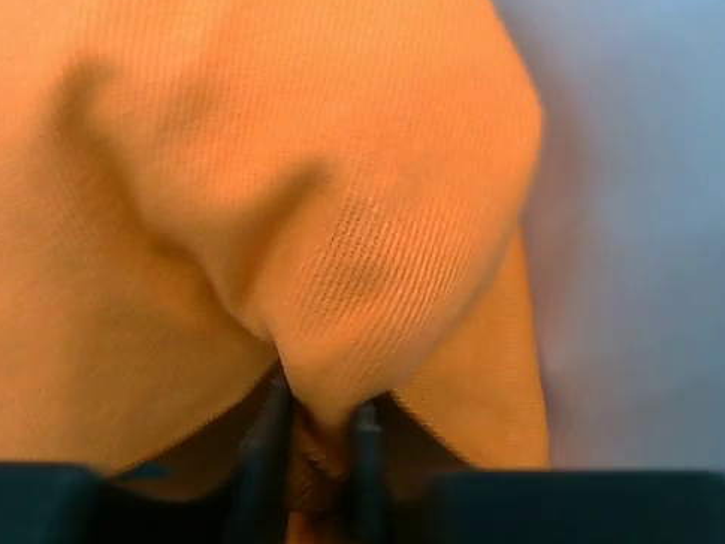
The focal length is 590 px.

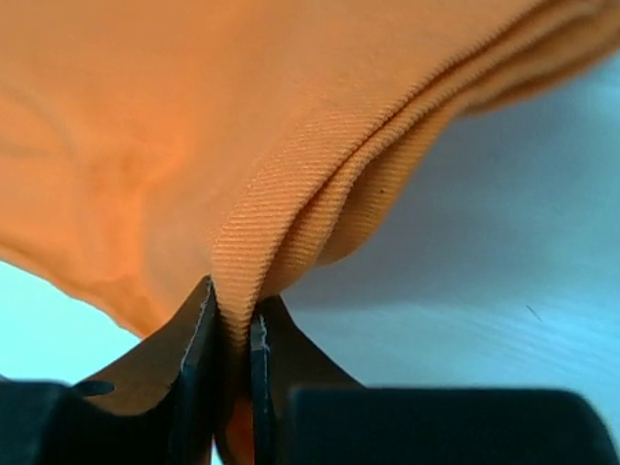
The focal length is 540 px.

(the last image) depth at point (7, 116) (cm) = 36.4
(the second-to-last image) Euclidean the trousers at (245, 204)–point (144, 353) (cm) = 4.9
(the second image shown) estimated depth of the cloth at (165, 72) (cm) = 31.1
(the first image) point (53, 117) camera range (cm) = 12.8
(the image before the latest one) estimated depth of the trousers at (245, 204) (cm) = 11.6
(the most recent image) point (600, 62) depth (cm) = 20.8
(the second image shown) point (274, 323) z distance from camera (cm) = 10.6
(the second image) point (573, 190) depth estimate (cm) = 23.3
